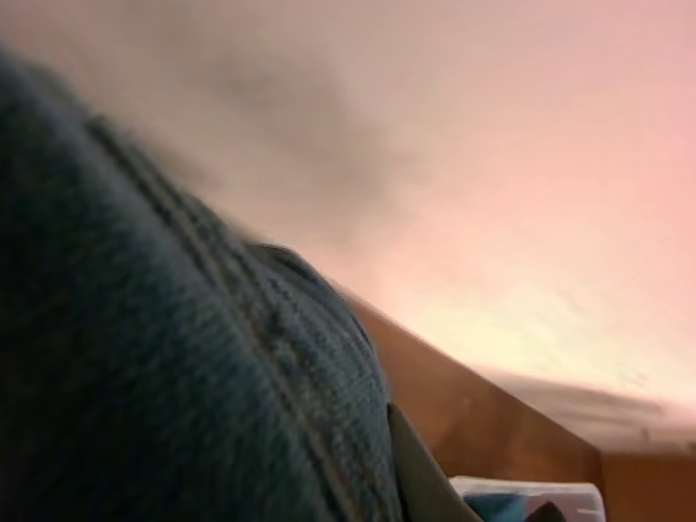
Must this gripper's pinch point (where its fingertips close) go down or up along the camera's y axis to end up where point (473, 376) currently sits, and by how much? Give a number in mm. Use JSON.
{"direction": "down", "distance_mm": 136}

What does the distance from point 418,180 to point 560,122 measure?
0.330 feet

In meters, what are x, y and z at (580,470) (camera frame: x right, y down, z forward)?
(0.478, 0.431, 0.957)

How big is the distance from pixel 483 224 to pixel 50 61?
31.8 centimetres

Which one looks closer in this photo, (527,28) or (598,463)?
(527,28)

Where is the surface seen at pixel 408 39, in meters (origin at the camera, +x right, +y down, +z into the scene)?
(0.031, -0.115, 0.244)

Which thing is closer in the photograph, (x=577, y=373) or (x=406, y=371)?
(x=406, y=371)

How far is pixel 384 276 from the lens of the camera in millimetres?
473

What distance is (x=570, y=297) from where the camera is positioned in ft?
1.544

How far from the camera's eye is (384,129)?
301mm

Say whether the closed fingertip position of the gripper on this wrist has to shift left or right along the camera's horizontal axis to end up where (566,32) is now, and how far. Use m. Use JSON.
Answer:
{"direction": "right", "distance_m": 0.109}

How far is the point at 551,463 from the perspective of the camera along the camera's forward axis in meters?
0.844

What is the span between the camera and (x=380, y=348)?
21.19 inches

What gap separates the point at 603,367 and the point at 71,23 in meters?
0.675

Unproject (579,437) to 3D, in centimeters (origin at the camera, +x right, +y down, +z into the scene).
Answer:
(49.4, 37.6, 99.6)

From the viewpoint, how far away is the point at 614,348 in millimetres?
568

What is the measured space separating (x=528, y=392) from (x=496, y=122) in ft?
1.952

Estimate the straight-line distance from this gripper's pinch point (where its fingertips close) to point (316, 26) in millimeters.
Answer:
217

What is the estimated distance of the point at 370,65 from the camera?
0.261 m

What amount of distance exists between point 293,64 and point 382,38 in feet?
0.173

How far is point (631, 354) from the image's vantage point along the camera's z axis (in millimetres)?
580

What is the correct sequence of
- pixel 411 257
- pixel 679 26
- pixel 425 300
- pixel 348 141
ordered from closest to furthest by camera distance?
pixel 679 26
pixel 348 141
pixel 411 257
pixel 425 300

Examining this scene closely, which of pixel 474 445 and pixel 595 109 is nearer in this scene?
pixel 595 109

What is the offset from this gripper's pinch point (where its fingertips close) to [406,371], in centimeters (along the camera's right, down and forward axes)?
(7.1, 10.0, 47.3)

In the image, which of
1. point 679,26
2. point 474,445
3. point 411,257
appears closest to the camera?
point 679,26

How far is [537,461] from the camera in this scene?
0.795 metres

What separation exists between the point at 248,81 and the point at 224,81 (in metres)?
0.015
